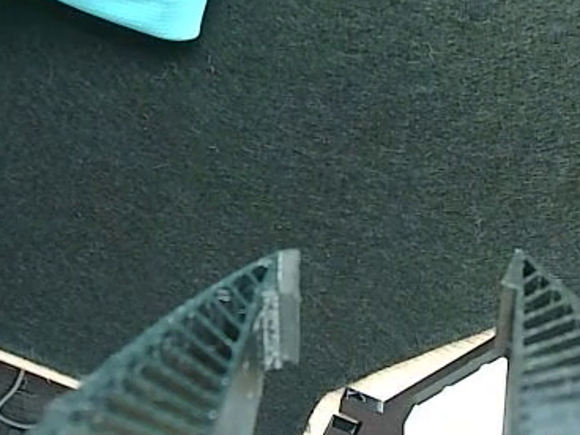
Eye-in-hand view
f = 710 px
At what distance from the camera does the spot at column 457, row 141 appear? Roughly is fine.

~9 inches

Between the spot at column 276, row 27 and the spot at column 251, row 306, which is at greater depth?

the spot at column 276, row 27

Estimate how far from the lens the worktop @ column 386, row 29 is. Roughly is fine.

~8 inches

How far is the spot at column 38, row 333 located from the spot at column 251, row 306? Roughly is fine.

~7 inches

